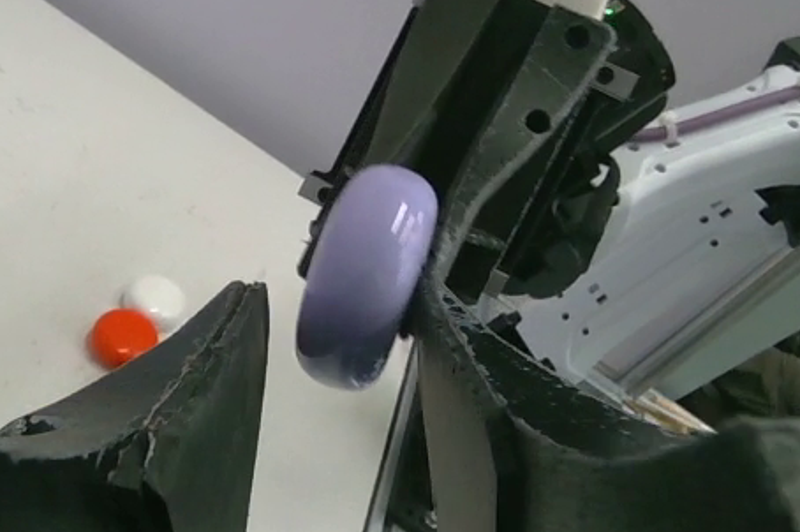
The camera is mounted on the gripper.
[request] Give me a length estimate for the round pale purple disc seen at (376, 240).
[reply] around 4.6 cm
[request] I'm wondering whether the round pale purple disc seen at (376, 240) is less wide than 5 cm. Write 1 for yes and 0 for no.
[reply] 1
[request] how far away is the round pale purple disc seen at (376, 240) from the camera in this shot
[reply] around 13.2 cm
